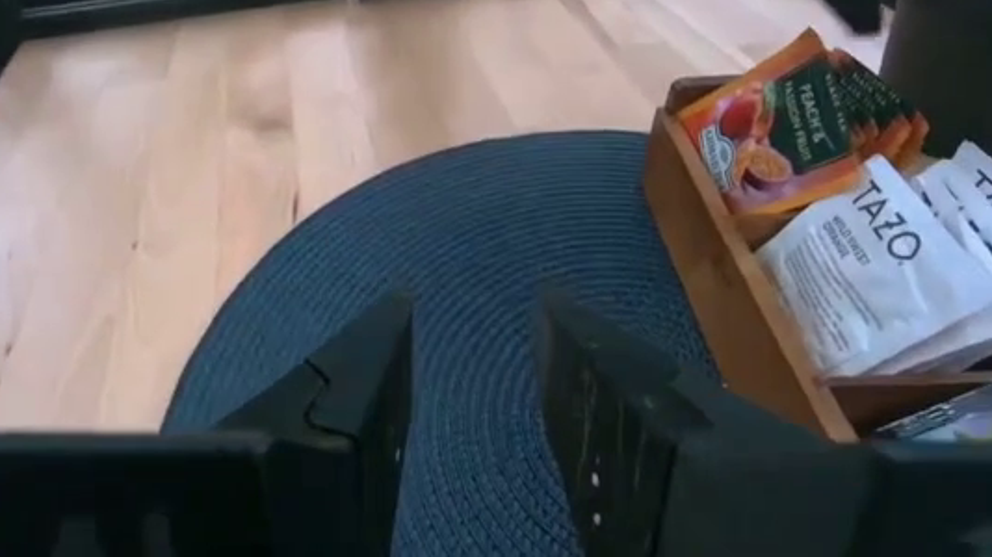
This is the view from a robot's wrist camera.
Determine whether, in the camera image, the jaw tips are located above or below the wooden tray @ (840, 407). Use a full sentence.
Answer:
The jaw tips appear above the wooden tray @ (840, 407) in the camera image.
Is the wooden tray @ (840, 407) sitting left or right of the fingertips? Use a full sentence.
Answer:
To line up with the wooden tray @ (840, 407), the gripper must shift right.
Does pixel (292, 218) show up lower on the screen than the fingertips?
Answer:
No.
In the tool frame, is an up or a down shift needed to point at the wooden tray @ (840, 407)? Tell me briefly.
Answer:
Shift down.
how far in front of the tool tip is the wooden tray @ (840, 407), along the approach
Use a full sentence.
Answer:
The along-axis distance from the fingertips to the wooden tray @ (840, 407) works out to 6.7 cm.
